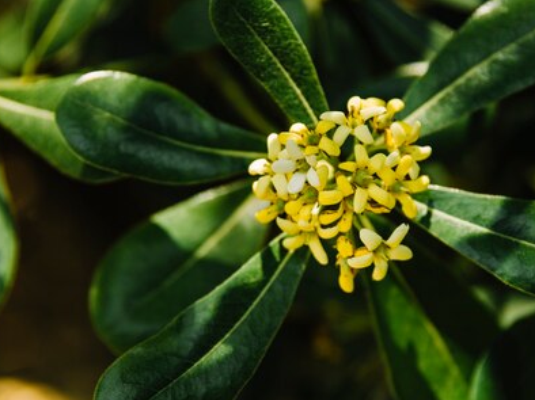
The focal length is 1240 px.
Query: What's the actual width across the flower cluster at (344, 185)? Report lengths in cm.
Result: 4.2 cm
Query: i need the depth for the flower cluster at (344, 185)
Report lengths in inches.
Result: 11.3 in
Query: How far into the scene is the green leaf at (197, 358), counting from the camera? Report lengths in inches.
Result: 11.4 in
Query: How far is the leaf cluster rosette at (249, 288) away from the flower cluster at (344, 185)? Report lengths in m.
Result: 0.037 m
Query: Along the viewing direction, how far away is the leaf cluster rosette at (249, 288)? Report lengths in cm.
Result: 30.1 cm
